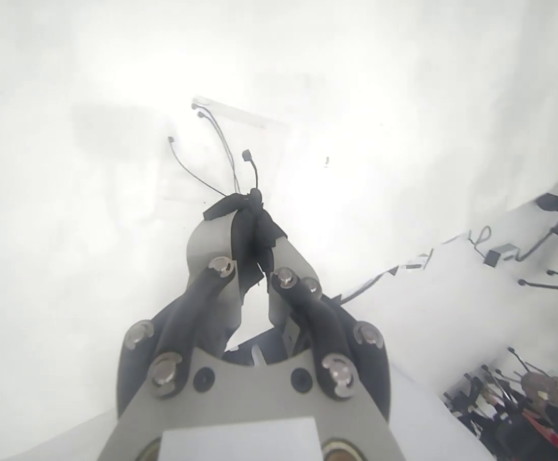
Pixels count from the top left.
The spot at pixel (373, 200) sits 315 mm from the camera.
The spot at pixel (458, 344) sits 2694 mm from the camera.
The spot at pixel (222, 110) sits 191 mm from the camera.
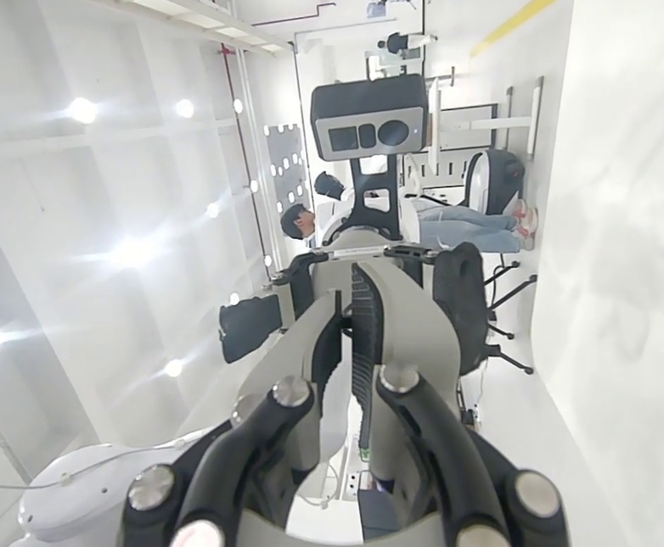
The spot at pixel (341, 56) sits 6878 mm from the camera.
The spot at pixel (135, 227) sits 5058 mm from the camera.
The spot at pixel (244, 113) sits 7103 mm from the camera.
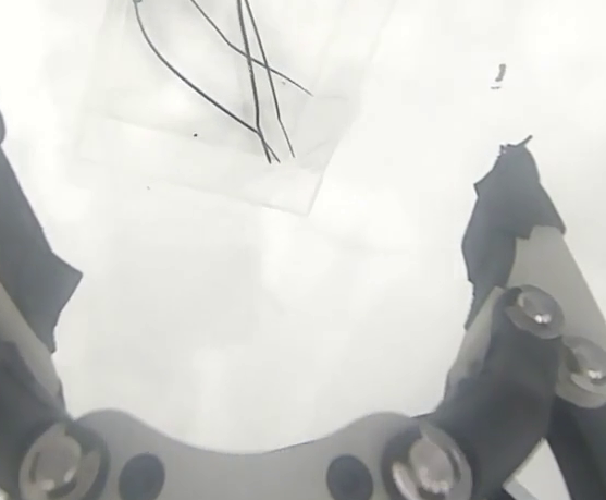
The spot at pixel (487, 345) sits 86 mm from the camera.
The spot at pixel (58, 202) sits 219 mm from the camera.
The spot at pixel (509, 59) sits 217 mm from the camera.
